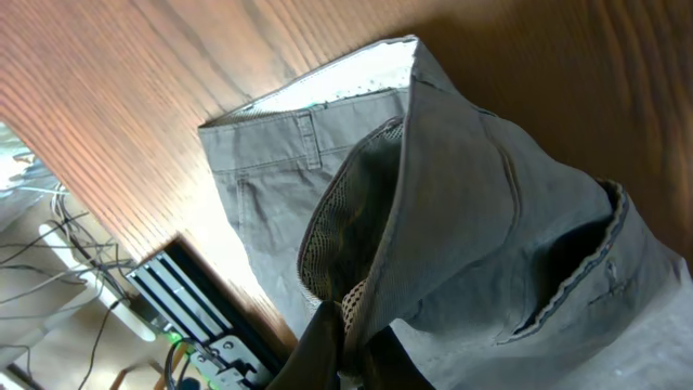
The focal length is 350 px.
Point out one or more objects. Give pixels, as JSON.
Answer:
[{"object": "shorts", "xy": [476, 218]}]

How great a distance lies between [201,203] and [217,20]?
15.9cm

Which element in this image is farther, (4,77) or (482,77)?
(4,77)

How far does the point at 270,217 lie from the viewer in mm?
303

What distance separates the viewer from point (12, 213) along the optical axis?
1293 millimetres

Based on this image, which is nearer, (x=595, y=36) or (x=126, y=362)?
(x=595, y=36)

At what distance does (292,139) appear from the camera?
0.929 ft

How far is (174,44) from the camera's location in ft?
0.920

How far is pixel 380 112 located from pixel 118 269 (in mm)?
1660

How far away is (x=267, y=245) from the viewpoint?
311mm

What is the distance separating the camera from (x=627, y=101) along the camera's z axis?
254 mm

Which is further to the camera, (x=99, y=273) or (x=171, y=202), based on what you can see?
(x=99, y=273)

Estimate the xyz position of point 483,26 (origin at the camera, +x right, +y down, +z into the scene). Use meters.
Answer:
(0.096, -0.120, 0.249)

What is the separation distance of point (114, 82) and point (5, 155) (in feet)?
2.971

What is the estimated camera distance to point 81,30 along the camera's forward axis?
287 mm

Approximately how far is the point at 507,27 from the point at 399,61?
0.080m

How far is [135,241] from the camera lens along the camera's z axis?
14.09 inches

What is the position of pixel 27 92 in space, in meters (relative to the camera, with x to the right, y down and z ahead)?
(-0.289, -0.092, 0.313)
